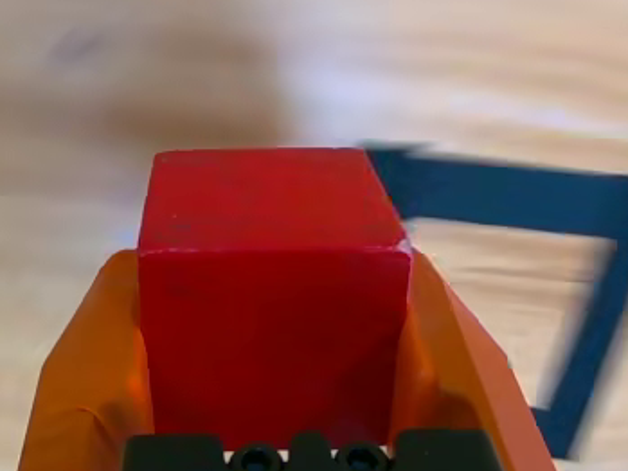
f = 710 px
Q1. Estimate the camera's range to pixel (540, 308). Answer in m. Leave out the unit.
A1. 0.236

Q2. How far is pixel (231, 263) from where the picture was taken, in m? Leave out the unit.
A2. 0.106

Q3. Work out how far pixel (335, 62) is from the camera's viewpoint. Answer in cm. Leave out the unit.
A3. 19.5

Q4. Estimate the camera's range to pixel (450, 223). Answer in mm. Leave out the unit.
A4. 220

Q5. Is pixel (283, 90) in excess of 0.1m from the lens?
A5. Yes

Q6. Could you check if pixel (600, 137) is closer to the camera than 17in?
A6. Yes

